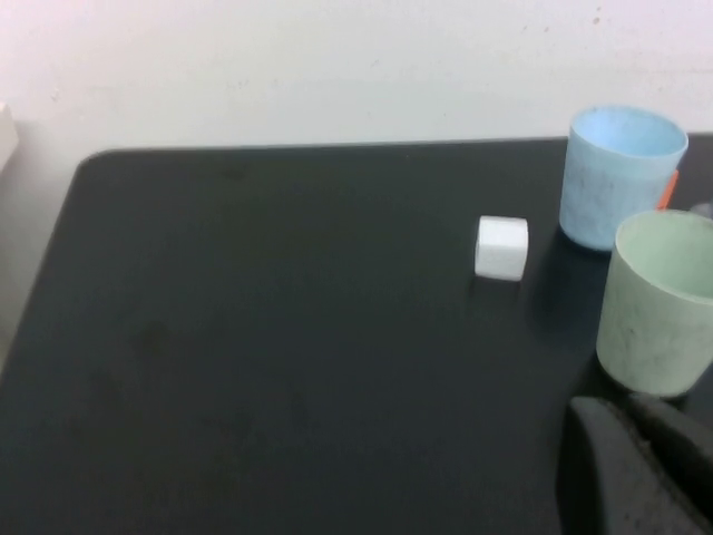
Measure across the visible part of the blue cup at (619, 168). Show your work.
Physical span ≈ 10.9 cm
Opposite edges: (595, 251), (638, 108)
Apparent span = √((638 − 595)² + (251 − 108)²) = 149 px
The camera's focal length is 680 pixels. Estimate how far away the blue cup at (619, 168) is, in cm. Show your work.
Distance from the camera = focal length × physical span ÷ apparent span = 680 × 10.9 ÷ 149 = 49.7 cm
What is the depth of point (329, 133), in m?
0.64
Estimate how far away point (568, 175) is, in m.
0.49
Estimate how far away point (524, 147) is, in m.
0.65
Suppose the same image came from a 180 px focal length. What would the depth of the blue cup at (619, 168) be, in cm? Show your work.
Distance from the camera = focal length × physical span ÷ apparent span = 180 × 10.9 ÷ 149 = 13.2 cm
